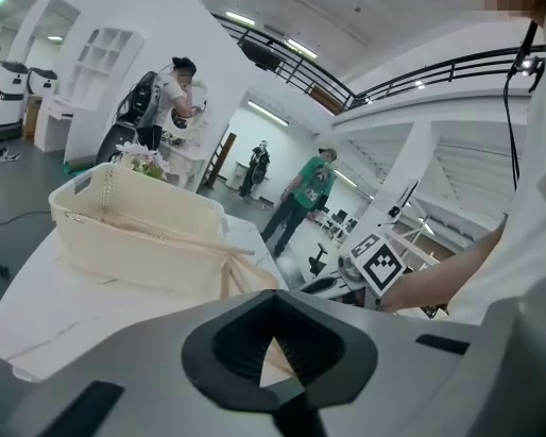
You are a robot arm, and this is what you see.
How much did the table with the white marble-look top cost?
Can't tell from the photo.
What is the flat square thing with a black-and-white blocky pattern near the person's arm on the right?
It is a printed visual marker, like the kind used for camera tracking.
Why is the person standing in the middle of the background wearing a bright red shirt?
The shirt that person is wearing is actually green, not red.
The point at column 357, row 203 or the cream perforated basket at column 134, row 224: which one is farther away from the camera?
The point at column 357, row 203
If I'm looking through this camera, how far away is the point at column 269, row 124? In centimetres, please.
379 cm
